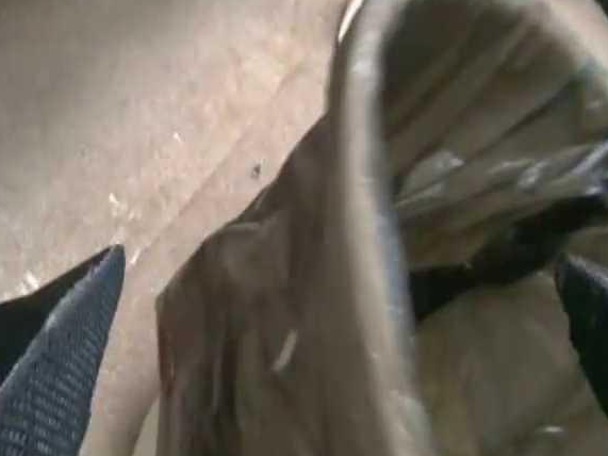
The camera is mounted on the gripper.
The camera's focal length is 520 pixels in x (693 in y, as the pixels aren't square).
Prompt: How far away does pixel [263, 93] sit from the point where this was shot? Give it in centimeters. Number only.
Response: 47.7

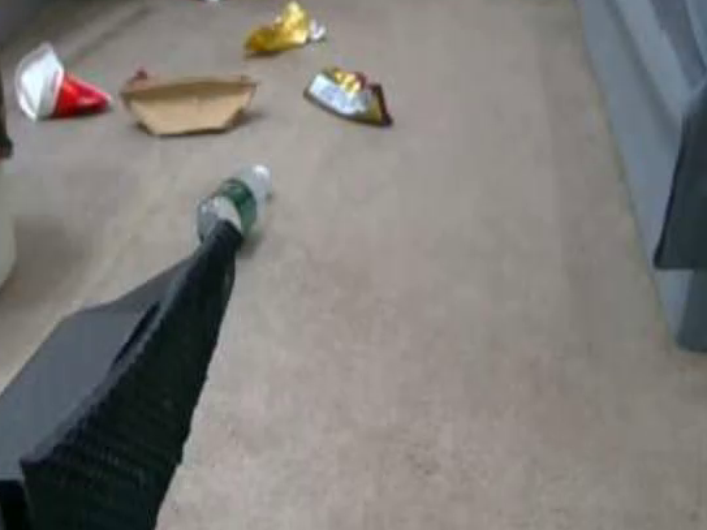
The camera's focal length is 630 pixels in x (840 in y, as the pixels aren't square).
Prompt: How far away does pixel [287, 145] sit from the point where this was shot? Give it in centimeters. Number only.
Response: 104.0

